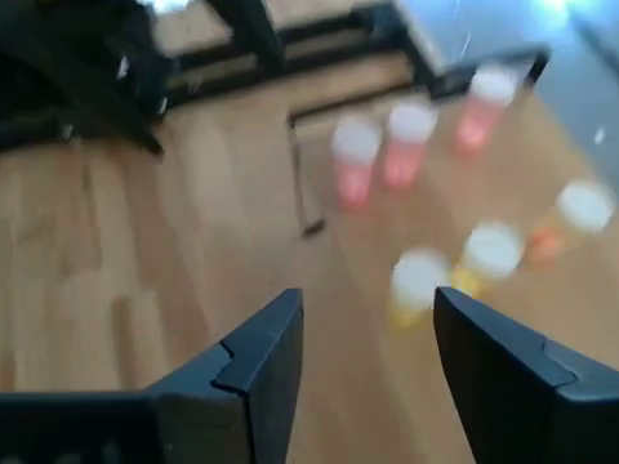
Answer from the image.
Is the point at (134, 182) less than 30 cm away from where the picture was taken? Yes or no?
No.
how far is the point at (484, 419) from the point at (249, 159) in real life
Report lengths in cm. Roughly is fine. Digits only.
44
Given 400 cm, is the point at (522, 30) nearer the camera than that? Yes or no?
Yes.
